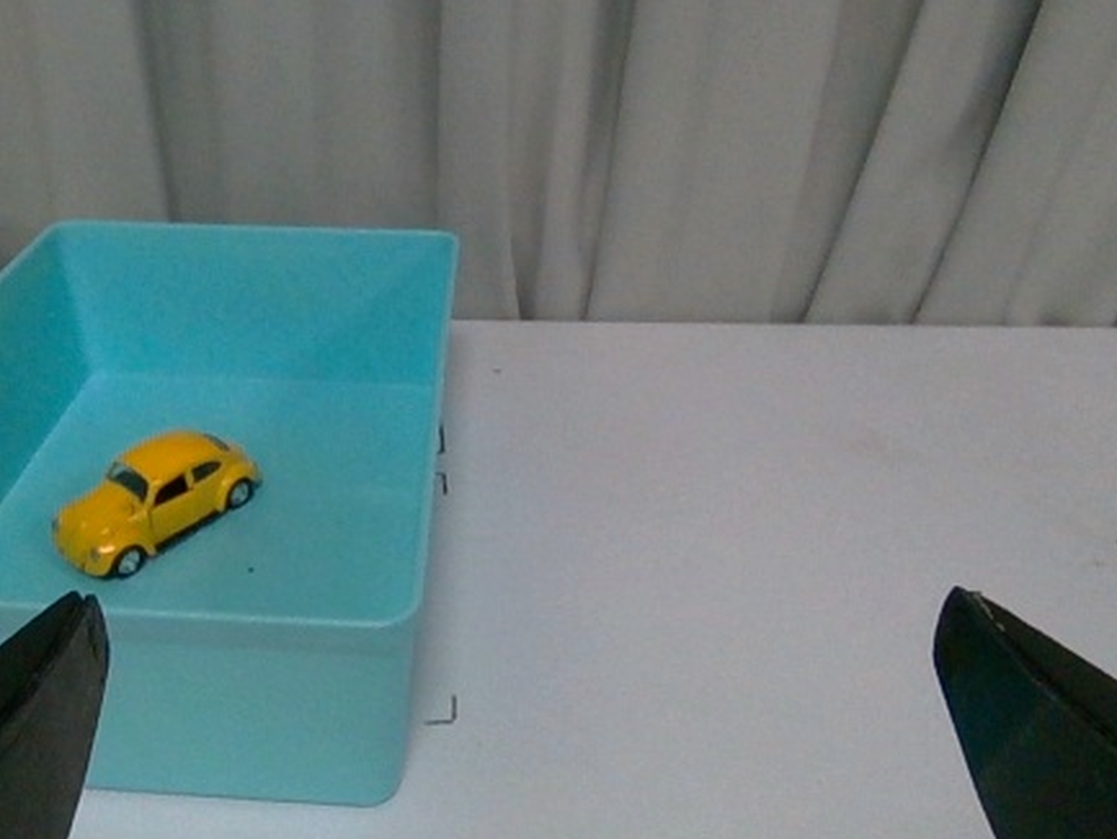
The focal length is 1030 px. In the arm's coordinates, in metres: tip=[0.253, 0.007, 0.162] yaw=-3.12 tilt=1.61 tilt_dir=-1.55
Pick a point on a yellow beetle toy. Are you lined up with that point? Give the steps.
Yellow beetle toy: at (156, 504)
Spot straight below the gripper: below the picture
Error right in the picture ≈ -0.119 m
Error up in the picture ≈ 0.309 m
Picture right, in the arm's axes = (cos(yaw), sin(yaw)) = (cos(-3.12), sin(-3.12)) = (-1.000, -0.022)
Picture up, in the arm's axes = (-sin(yaw), cos(yaw)) = (0.022, -1.000)
Move = error right × picture right + error up × picture up = -0.119 × (-1.000, -0.022) + 0.309 × (0.022, -1.000) = (0.126, -0.306) m
Target = tip + move = (0.253, 0.007) + (0.126, -0.306) = (0.379, -0.299) m
Distance to move = √(0.126² + (-0.306)²) = 0.331 m
Lined up (within 0.02 m)? 0.331 ≥ 0.02, so no
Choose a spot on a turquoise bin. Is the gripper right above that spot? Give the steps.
Turquoise bin: at (336, 706)
Spot straight below the gripper: below the picture
Error right in the picture ≈ -0.029 m
Error up in the picture ≈ 0.175 m
Picture right, in the arm's axes = (cos(yaw), sin(yaw)) = (cos(-3.12), sin(-3.12)) = (-1.000, -0.022)
Picture up, in the arm's axes = (-sin(yaw), cos(yaw)) = (0.022, -1.000)
Move = error right × picture right + error up × picture up = -0.029 × (-1.000, -0.022) + 0.175 × (0.022, -1.000) = (0.033, -0.174) m
Target = tip + move = (0.253, 0.007) + (0.033, -0.174) = (0.286, -0.167) m
Distance to move = √(0.033² + (-0.174)²) = 0.177 m
Lined up (within 0.02 m)? 0.177 ≥ 0.02, so no
